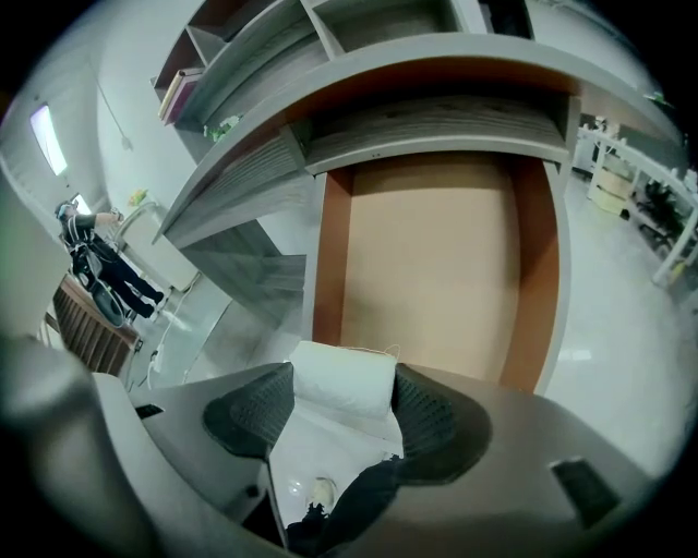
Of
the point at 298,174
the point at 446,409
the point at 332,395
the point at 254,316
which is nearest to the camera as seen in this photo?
the point at 446,409

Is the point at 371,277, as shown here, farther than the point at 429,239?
Yes

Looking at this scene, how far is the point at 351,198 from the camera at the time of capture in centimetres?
17.2

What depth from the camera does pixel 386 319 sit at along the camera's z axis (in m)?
0.153

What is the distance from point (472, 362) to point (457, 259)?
0.091 metres

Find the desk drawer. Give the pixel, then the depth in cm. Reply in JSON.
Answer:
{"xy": [436, 262], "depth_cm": 13.3}

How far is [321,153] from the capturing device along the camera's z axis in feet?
0.371

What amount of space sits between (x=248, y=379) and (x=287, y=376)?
0.027 meters

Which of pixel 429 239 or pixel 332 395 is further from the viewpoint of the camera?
pixel 429 239

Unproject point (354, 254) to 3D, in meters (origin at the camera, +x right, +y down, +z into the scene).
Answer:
(0.008, -0.028, 0.171)

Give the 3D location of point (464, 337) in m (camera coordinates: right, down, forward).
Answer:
(0.101, 0.048, 0.120)

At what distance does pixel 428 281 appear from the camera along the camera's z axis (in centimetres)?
13.6

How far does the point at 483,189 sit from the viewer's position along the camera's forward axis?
4.34 inches

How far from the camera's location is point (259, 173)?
5.55 inches

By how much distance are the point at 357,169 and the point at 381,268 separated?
0.121 m

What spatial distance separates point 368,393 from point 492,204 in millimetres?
175

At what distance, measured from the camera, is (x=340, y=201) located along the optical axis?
0.499ft

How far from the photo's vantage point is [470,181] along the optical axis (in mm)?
115
